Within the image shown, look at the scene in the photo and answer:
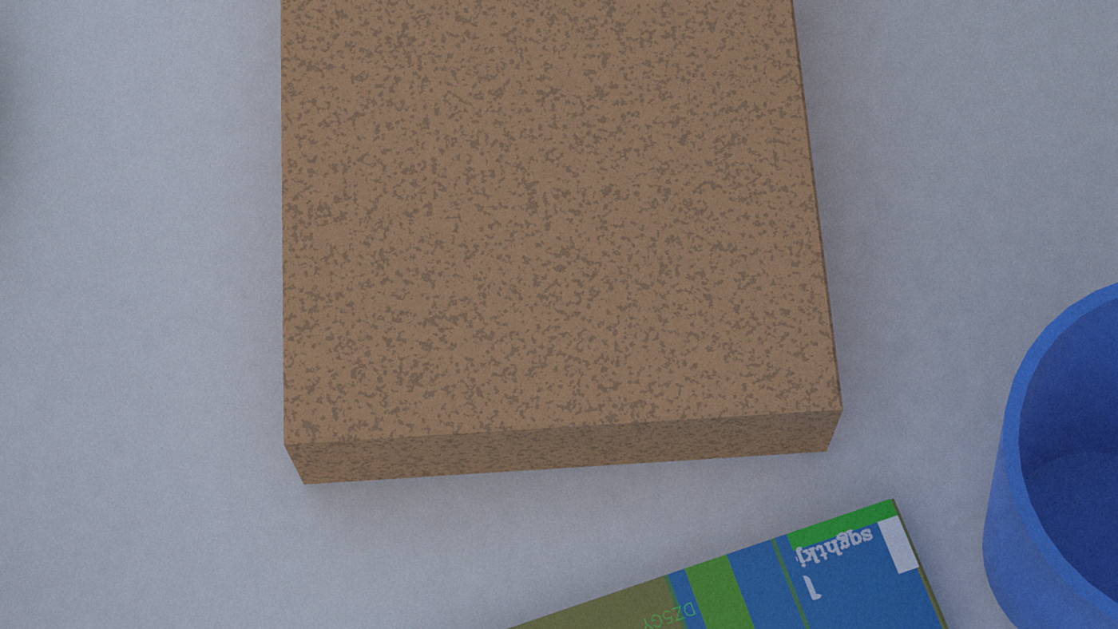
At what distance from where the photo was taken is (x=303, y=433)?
1.354 feet

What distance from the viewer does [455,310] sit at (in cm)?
42.3

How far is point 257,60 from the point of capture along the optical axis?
0.485m

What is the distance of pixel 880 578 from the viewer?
16.61 inches

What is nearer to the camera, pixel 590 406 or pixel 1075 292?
pixel 590 406

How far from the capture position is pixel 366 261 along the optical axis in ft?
1.403

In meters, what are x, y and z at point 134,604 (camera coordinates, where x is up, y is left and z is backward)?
(-0.067, 0.098, -0.433)

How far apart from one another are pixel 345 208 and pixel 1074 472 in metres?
0.181

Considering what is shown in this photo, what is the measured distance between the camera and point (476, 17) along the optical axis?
0.450m

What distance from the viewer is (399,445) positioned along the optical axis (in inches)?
16.45

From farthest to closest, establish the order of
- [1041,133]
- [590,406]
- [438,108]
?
[1041,133] → [438,108] → [590,406]

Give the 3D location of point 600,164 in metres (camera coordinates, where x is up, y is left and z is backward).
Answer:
(0.035, -0.010, -0.436)

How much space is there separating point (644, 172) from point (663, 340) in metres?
0.042

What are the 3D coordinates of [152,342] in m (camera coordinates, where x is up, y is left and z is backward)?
(-0.007, 0.099, -0.456)

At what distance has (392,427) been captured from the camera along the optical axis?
0.413 m

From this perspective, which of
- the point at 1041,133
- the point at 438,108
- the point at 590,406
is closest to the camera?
the point at 590,406

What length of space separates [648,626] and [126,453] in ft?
0.431

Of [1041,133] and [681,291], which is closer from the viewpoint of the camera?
[681,291]

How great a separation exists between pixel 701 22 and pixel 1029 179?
0.306ft

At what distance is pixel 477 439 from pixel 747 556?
6.7 cm

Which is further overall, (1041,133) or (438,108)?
(1041,133)

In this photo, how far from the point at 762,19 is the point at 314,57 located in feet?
0.354

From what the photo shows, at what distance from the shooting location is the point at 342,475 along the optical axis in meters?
0.437
